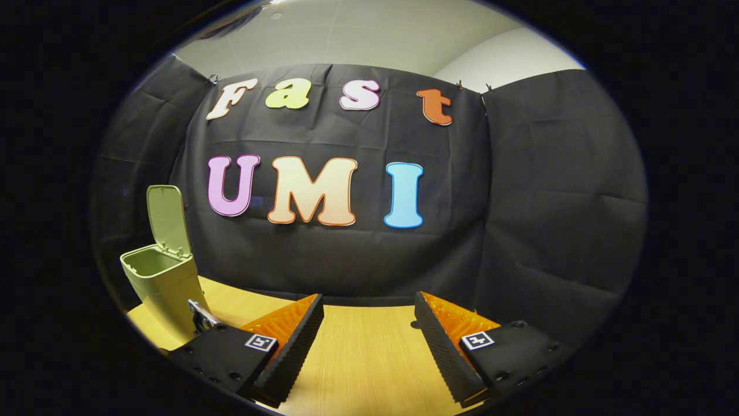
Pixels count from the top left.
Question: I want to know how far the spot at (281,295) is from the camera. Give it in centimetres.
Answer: 64.1 centimetres

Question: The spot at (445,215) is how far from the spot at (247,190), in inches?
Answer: 31.5 inches

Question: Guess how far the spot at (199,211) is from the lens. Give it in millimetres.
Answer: 605 millimetres

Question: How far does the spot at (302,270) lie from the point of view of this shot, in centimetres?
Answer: 65.9 centimetres

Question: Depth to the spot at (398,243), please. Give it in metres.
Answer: 0.705 metres

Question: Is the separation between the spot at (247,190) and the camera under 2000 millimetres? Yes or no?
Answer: yes

